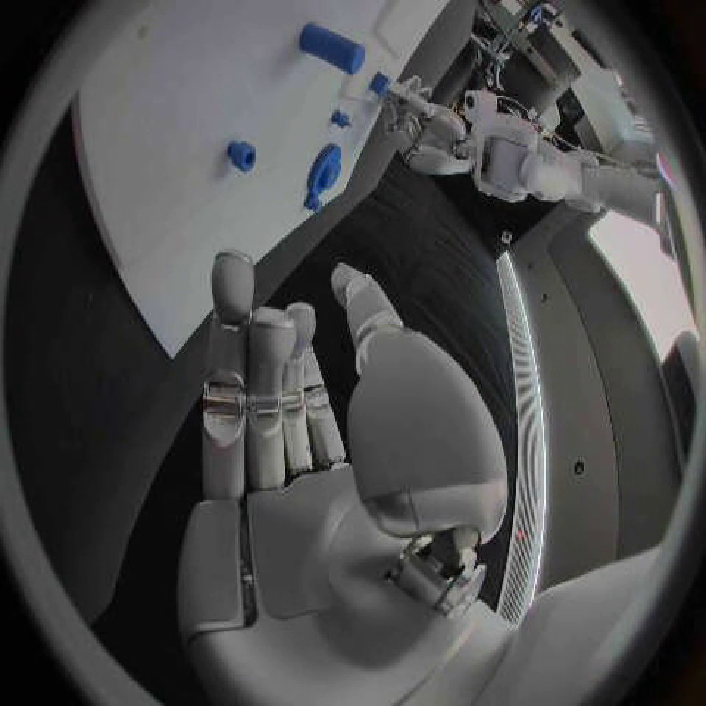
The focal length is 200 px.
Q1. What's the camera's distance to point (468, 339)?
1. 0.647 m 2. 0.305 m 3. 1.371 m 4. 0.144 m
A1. 3

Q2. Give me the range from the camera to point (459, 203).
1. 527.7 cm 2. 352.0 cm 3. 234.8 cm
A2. 3

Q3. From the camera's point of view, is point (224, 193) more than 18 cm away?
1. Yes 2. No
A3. 2

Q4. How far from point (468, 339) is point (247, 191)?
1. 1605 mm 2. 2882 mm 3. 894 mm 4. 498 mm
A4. 1

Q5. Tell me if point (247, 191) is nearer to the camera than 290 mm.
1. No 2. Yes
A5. 2

